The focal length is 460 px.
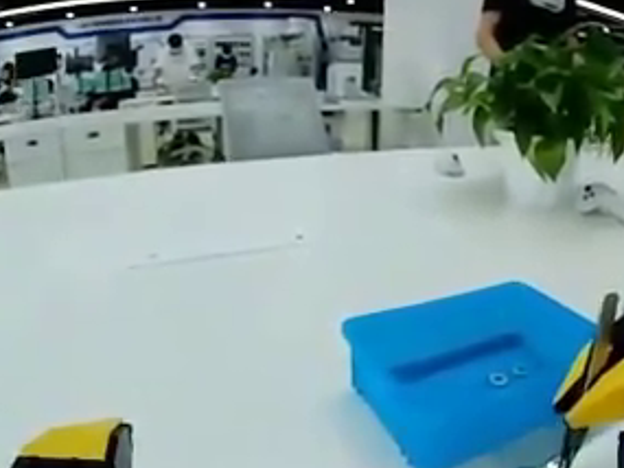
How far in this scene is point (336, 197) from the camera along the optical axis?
32.34 inches

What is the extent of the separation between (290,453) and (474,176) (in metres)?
0.83

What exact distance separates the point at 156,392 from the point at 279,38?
5.07 meters

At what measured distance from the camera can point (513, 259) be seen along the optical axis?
544mm

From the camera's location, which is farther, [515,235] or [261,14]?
[261,14]

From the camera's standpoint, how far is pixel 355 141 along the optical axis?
13.079ft

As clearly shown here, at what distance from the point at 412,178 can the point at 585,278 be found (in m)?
0.52

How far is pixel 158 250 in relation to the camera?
0.59 meters

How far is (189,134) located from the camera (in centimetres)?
430.1

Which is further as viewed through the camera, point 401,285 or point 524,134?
point 524,134

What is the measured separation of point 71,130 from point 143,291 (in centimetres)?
224.4

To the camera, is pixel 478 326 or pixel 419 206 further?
pixel 419 206

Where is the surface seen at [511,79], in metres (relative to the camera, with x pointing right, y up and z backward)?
(0.322, 0.253, -0.676)

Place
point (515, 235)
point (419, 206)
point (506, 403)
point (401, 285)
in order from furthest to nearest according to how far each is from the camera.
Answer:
1. point (419, 206)
2. point (515, 235)
3. point (401, 285)
4. point (506, 403)

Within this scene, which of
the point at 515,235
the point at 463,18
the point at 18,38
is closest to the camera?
the point at 515,235

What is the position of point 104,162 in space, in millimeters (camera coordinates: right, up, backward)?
(-1183, 379, -2401)

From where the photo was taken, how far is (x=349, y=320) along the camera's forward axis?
1.056 ft

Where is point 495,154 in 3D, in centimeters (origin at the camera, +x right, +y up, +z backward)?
(52.3, 22.7, -123.2)

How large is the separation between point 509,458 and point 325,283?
0.29 metres

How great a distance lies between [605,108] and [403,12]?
302.4cm

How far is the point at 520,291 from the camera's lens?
36.1cm

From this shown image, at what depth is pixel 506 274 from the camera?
504 mm

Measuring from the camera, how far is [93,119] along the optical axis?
233.8 cm
